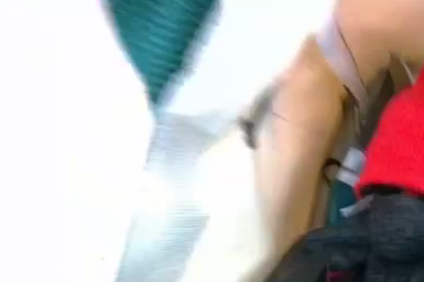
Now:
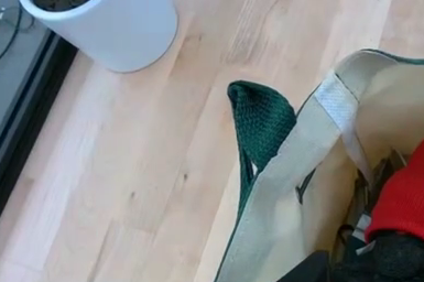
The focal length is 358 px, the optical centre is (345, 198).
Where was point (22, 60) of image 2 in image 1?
out of view
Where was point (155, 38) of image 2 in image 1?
out of view
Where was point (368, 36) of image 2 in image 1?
out of view
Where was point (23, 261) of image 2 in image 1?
out of view
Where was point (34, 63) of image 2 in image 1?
out of view
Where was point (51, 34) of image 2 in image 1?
out of view
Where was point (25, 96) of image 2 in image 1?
out of view
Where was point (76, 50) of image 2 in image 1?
out of view
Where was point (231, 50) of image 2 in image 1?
out of view
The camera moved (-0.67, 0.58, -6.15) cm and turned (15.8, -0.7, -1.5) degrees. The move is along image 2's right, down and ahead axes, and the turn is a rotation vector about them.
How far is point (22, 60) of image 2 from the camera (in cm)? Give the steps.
In image 1: out of view, so can't triangulate
Depth ≈ 34.1 cm
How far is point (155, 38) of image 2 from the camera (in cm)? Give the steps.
In image 1: out of view, so can't triangulate
Depth ≈ 32.3 cm
